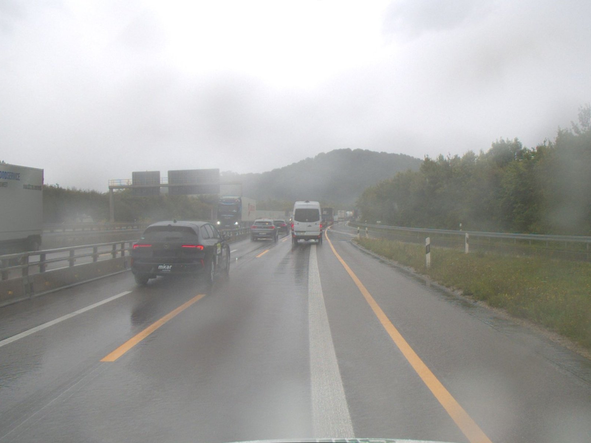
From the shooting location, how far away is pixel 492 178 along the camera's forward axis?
1967 inches

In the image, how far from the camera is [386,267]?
19130mm

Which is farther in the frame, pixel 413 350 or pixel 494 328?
pixel 494 328

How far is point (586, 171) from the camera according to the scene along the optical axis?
1435 inches

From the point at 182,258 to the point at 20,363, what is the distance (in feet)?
11.9

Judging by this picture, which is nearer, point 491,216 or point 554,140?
point 554,140

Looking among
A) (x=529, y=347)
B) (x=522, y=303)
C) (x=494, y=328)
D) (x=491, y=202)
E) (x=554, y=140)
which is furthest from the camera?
(x=491, y=202)

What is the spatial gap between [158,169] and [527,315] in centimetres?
777

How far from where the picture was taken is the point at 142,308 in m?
12.4

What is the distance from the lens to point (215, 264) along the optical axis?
1376 centimetres

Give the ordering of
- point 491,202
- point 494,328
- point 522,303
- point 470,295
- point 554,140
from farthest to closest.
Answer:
point 491,202 > point 554,140 > point 470,295 > point 522,303 > point 494,328

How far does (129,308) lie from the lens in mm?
12613

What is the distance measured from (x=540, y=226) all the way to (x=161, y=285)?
34757 mm

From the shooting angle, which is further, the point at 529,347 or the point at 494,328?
the point at 494,328

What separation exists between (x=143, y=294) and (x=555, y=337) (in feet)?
26.3

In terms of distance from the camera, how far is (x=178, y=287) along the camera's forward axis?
12.6 meters

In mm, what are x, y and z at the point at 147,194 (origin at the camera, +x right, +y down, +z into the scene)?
(-3124, -543, 12679)

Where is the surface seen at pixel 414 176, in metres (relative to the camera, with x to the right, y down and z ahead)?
(15.89, -5.75, 79.21)

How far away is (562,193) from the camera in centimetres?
4085

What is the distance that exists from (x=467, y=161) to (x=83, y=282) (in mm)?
52791

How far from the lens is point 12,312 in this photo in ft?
34.0

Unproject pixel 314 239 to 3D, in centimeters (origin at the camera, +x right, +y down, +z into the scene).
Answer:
(119, 106, 3738)

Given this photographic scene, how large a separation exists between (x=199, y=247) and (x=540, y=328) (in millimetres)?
7023
